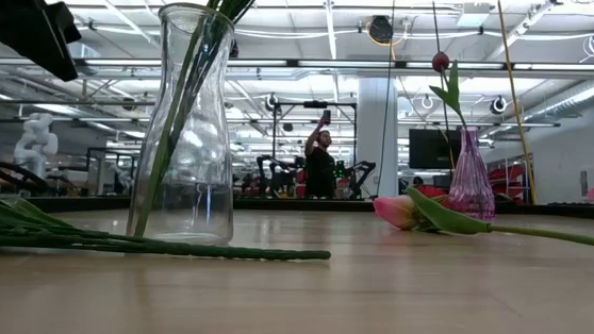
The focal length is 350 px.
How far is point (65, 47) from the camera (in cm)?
29.3
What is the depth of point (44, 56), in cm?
25.5
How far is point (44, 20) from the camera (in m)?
0.255
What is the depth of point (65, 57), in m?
0.289
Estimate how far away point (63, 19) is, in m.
0.309
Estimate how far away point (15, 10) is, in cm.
24.7
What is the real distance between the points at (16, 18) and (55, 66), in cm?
4.6
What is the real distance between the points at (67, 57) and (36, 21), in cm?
4.1
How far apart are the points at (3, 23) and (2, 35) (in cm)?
5.4
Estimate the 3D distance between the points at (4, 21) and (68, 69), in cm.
5.1
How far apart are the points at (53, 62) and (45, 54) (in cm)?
3.6
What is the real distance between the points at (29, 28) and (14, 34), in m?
0.010
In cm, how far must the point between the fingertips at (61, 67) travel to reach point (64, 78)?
1.5
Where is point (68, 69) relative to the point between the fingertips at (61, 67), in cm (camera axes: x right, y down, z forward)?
-0.5, -0.2, 1.4
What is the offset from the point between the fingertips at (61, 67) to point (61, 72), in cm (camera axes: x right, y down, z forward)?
-0.9, 0.1, 1.2
